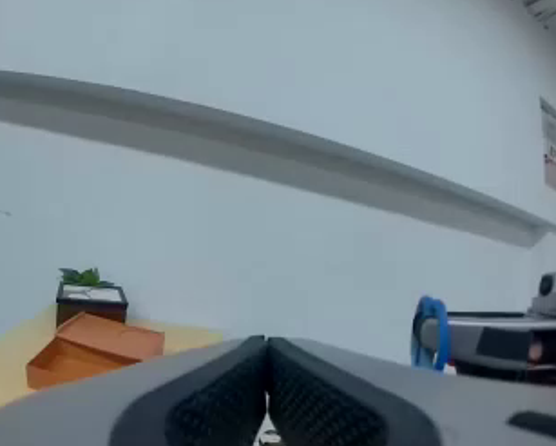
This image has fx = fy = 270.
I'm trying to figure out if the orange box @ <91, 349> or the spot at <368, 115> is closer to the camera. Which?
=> The orange box @ <91, 349>, it seems.
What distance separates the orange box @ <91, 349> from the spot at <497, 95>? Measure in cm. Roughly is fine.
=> Somewhere around 204 cm.
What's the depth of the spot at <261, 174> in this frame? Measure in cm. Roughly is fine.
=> That's 104 cm.
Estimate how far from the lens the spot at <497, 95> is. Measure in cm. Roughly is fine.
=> The depth is 119 cm.
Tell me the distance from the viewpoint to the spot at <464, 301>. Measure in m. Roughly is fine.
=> 1.32 m.
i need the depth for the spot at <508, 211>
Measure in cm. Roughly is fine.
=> 131 cm.
